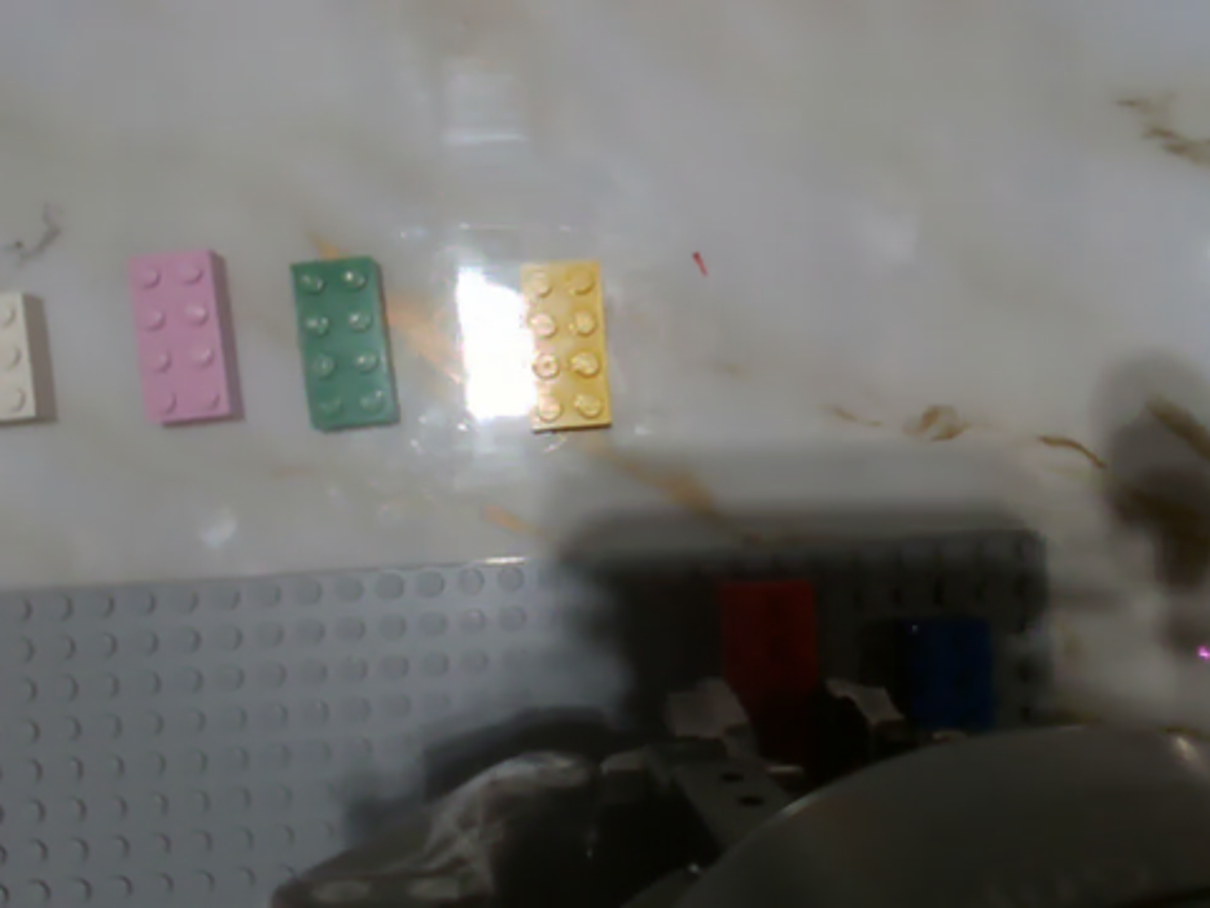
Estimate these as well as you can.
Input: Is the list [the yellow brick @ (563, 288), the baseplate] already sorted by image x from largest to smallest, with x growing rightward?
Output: yes
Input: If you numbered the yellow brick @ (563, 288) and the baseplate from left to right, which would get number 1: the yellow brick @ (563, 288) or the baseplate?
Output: the baseplate
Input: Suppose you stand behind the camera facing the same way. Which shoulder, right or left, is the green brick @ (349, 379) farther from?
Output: right
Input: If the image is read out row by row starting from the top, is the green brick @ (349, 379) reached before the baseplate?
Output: yes
